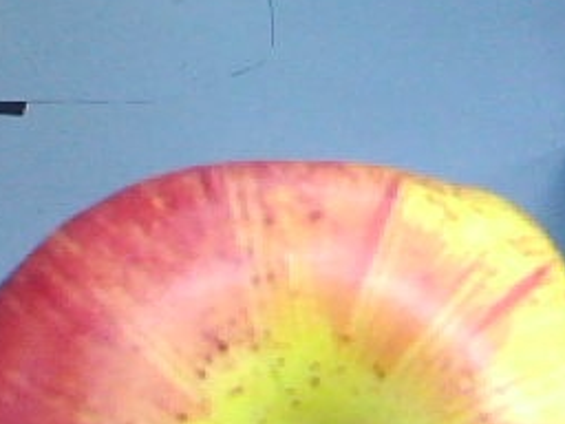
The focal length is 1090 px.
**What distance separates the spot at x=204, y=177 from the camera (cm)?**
11.5

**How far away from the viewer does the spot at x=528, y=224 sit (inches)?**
4.7

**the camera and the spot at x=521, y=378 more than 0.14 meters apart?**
No

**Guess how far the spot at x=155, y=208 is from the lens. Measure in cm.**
11.1

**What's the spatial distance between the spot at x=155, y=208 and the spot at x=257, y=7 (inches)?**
54.1

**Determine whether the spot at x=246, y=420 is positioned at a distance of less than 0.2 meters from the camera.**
Yes

